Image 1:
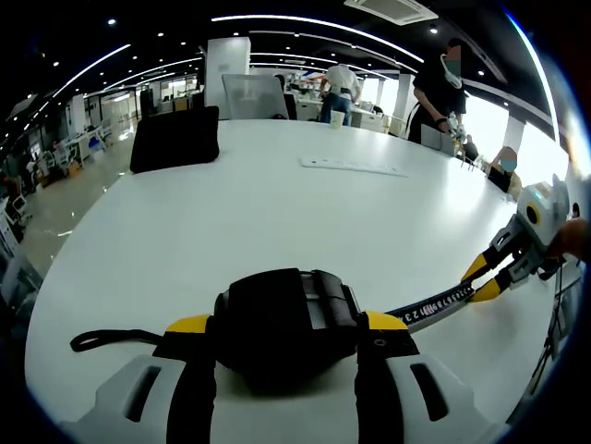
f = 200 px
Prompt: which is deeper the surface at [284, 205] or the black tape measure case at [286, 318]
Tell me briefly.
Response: The surface at [284, 205] is the farther one.

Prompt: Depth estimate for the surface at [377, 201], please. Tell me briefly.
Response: 32.6 cm from the camera.

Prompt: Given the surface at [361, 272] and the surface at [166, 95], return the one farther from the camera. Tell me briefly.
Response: The surface at [166, 95], it's more distant.

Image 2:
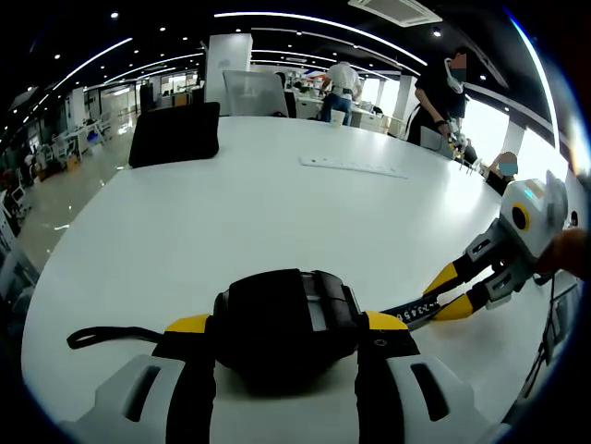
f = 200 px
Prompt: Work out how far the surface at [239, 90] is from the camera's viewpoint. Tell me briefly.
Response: Close to 88.6 cm.

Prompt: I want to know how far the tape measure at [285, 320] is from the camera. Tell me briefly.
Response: About 7.2 cm from the camera.

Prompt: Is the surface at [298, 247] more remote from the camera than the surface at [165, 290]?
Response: Yes.

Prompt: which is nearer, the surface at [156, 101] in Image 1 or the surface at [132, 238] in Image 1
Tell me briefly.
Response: The surface at [132, 238] in Image 1 is the nearer one.

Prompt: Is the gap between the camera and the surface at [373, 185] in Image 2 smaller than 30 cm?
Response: No.

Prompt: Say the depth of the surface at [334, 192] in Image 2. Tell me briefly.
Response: The depth is 33.1 cm.

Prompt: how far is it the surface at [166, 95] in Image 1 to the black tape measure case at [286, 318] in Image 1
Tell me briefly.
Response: Estimated: 629.0 cm.

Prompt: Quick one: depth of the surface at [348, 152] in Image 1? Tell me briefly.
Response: It's 54.0 cm away.

